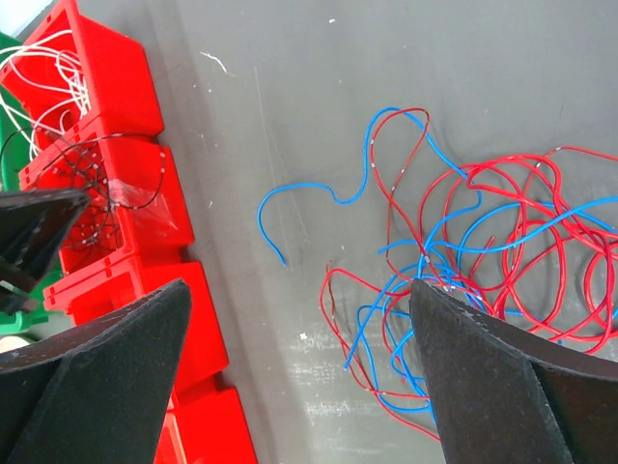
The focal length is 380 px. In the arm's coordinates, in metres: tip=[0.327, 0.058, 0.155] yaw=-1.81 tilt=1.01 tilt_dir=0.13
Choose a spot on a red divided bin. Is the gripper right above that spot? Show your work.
Red divided bin: at (112, 60)
Going straight down, the gripper lands at: (397, 270)
Offset right in the picture ≈ -0.251 m
Offset up in the picture ≈ 0.189 m
Picture right, in the arm's axes = (cos(yaw), sin(yaw)) = (cos(-1.81), sin(-1.81)) = (-0.237, -0.972)
Picture up, in the arm's axes = (-sin(yaw), cos(yaw)) = (0.972, -0.237)
Move = offset right · picture right + offset up · picture up = -0.251 · (-0.237, -0.972) + 0.189 · (0.972, -0.237) = (0.243, 0.199) m
Target = tip + move = (0.327, 0.058) + (0.243, 0.199) = (0.570, 0.257) m
Length of the move = √(0.243² + 0.199²) = 0.314 m
Lined up (within 0.02 m)? 0.314 ≥ 0.02, so no
